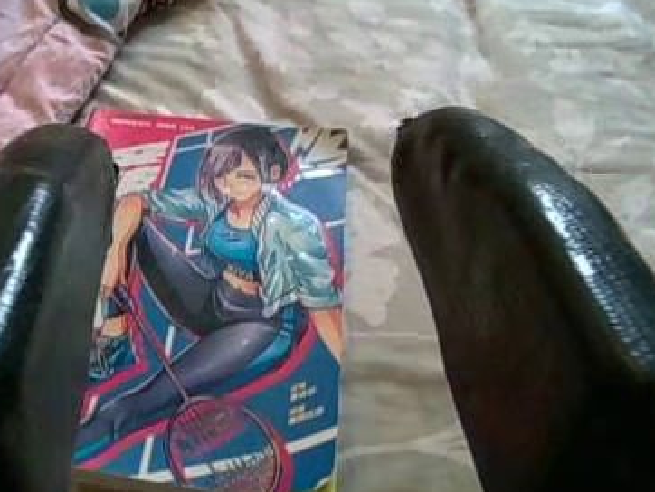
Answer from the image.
**Question:** what depth is the comic book at [218, 308] at
Answer in centimeters. Leave out the unit.
**Answer:** 33.0

**Question:** Depth estimate for the spot at [170, 304], please. Answer in centimeters. Leave out the unit.
**Answer:** 32.7

**Question:** what depth is the spot at [422, 217] at
Answer in centimeters. Leave out the unit.
**Answer:** 9.6

**Question:** how much further is the spot at [512, 58] than the spot at [265, 181] from the cam
Answer in centimeters. Leave out the unit.
**Answer:** 12.9

**Question:** The spot at [342, 250] is how far from the camera? Answer in centimeters. Leave out the unit.
**Answer:** 36.0

